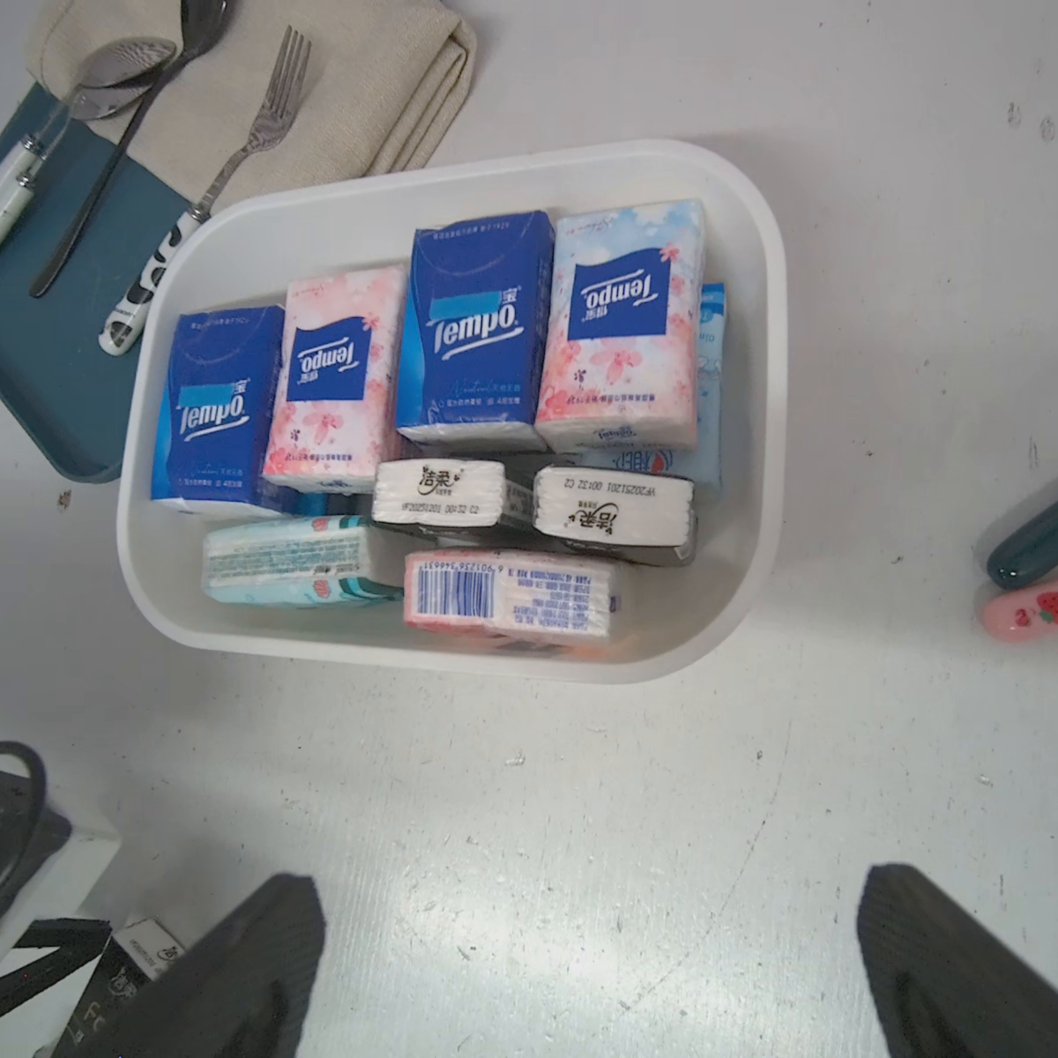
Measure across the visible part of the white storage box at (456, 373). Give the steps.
Physical size ≈ 16.2 cm
Edge pixels: (440, 668), (469, 164)
Apparent size = sqrt((469 - 440)^2 + (668 - 164)^2) = 505 px
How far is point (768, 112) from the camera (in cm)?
25.8
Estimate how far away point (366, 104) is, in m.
0.280
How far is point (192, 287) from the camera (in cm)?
25.3
